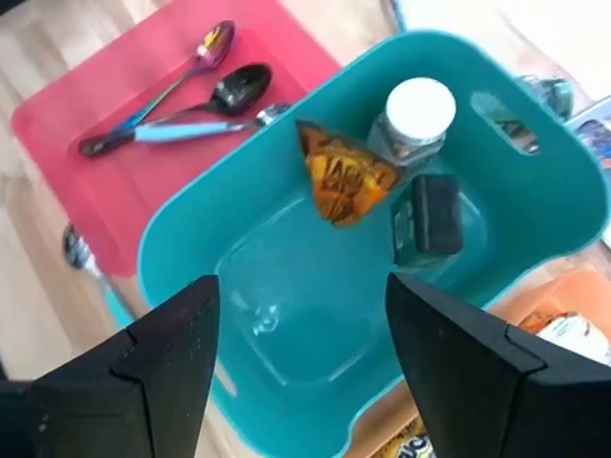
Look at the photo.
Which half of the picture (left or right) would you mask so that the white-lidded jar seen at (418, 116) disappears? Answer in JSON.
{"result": "right"}
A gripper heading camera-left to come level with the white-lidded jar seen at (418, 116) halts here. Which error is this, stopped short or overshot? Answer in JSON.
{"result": "overshot"}
